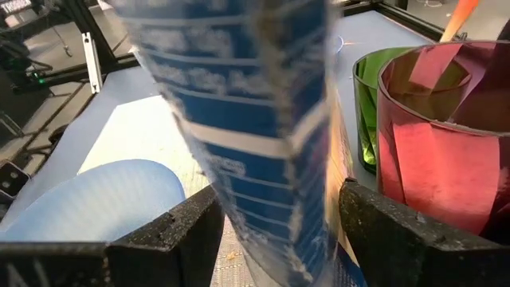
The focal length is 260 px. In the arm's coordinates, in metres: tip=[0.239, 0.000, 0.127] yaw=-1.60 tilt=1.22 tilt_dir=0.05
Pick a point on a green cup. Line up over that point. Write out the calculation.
Green cup: pixel (369, 64)
Where the gripper would land: below the image
Gap right in the image ≈ 0.092 m
Gap up in the image ≈ 0.167 m
Image right, in the arm's axes = (cos(yaw), sin(yaw)) = (cos(-1.60), sin(-1.60)) = (-0.029, -1.000)
Image up, in the arm's axes = (-sin(yaw), cos(yaw)) = (1.000, -0.029)
Move = gap right × image right + gap up × image up = 0.092 × (-0.029, -1.000) + 0.167 × (1.000, -0.029) = (0.164, -0.097) m
New position = tip + move = (0.239, 0.000) + (0.164, -0.097) = (0.403, -0.097) m
Distance to move = √(0.164² + (-0.097)²) = 0.191 m
Lined up before moving (within 0.02 m)? 0.191 ≥ 0.02, so no
